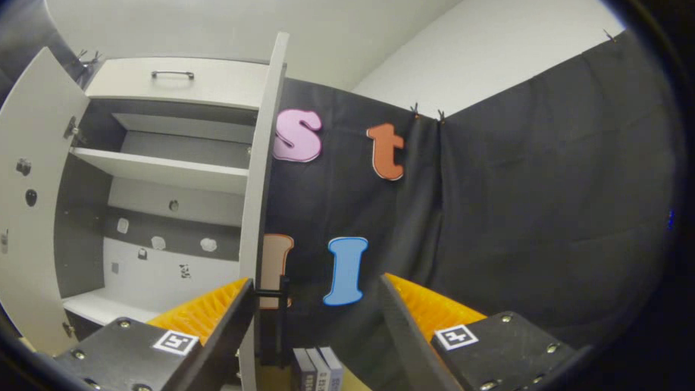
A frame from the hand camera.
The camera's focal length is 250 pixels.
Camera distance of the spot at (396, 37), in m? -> The spot at (396, 37) sits about 1.329 meters away.
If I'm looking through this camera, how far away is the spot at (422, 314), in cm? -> Close to 10.4 centimeters.
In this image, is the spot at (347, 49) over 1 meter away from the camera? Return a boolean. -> True
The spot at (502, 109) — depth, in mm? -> It's 712 millimeters away.
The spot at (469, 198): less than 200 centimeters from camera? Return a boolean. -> True
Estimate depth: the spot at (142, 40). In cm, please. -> That's 91.9 centimeters.
